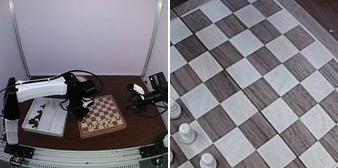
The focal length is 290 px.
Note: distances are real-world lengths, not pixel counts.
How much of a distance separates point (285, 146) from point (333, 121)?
0.202 feet

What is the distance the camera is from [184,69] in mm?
317

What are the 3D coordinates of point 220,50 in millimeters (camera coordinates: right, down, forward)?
(-38, -38, 334)

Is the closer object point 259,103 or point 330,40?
point 259,103

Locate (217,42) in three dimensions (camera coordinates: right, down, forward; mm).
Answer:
(-42, -48, 339)

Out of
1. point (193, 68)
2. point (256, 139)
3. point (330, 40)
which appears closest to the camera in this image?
point (256, 139)

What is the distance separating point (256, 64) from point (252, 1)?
9.9 centimetres

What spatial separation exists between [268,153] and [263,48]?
125 mm

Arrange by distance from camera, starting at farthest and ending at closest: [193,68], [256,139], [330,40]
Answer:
[330,40], [193,68], [256,139]

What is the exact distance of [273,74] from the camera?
12.91 inches

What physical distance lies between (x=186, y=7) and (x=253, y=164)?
0.695 ft

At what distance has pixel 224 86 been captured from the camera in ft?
1.025

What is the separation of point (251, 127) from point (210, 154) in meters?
0.050

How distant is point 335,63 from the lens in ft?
1.137

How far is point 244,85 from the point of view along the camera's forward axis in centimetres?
31.6

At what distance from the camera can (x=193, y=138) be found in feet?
0.913

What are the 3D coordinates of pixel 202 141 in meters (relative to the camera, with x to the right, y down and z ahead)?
(-0.050, 0.056, 0.282)

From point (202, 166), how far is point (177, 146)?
0.108 ft

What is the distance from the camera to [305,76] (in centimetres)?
33.2

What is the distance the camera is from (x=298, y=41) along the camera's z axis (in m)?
0.355

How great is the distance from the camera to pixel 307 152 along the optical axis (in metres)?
0.289

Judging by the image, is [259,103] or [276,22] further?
[276,22]
